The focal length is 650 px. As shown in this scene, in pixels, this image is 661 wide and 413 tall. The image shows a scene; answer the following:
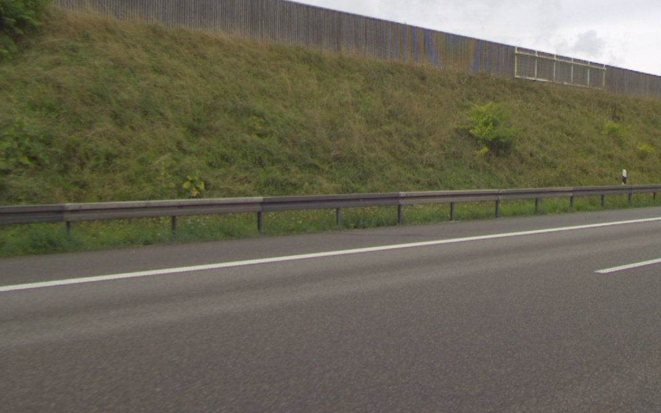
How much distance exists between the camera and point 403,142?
24107 mm

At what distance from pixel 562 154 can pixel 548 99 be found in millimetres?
7390

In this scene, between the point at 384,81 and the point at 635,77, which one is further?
the point at 635,77

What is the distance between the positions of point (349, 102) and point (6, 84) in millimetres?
11864

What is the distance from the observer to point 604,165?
101 ft

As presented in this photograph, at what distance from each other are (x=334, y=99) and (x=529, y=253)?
15416 millimetres

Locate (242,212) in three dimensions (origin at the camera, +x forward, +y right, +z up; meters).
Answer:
(15.07, -2.00, -0.12)

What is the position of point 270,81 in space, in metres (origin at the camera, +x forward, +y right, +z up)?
(23.69, -2.19, 4.41)

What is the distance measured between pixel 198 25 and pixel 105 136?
33.2 feet

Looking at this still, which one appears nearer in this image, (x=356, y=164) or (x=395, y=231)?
(x=395, y=231)

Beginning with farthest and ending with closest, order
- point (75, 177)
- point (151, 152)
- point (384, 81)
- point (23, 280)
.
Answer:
point (384, 81) → point (151, 152) → point (75, 177) → point (23, 280)

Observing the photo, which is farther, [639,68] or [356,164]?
[639,68]

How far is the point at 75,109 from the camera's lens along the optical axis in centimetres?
1793

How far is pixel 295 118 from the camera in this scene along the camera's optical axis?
72.7ft

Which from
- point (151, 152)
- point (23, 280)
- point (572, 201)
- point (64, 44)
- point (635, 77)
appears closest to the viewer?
point (23, 280)

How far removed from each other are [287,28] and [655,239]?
2000 centimetres

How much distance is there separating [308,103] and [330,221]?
865 centimetres

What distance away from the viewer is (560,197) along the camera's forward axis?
22074mm

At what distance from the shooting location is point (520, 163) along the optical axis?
26.8m

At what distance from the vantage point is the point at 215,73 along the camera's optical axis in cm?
2280

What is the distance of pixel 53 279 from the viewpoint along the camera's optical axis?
846cm

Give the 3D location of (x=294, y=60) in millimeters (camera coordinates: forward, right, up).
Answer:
(26041, -1450, 5692)

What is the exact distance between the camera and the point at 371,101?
1019 inches
